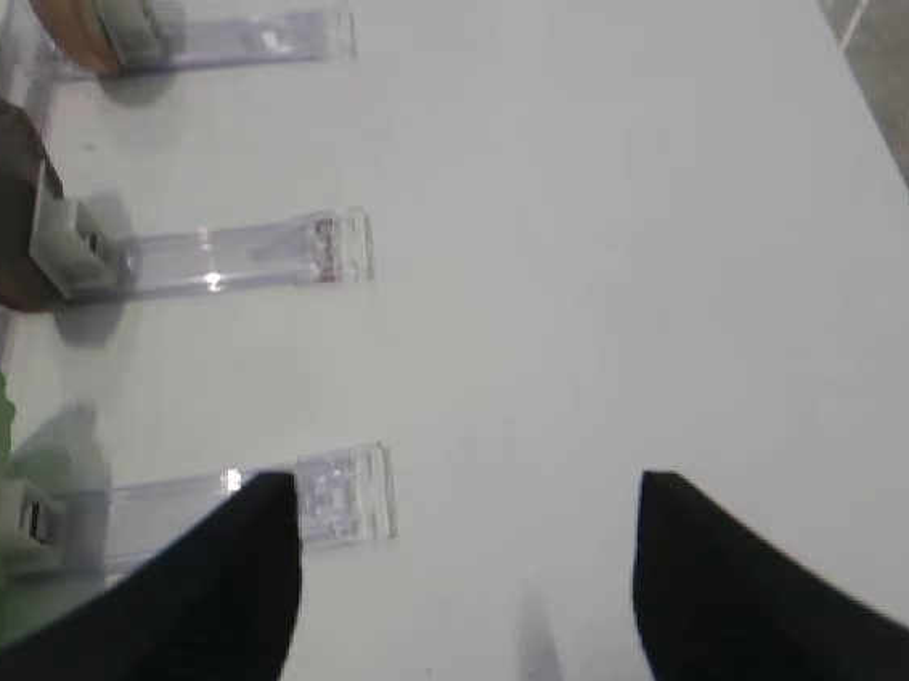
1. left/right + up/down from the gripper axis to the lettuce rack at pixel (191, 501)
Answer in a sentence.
The sideways and vertical offset from the gripper's axis to the lettuce rack at pixel (191, 501) is 11.1cm left and 10.3cm down.
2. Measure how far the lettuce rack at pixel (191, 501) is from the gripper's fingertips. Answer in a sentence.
Measured at the fingertips, my distance to the lettuce rack at pixel (191, 501) is 23.0cm.
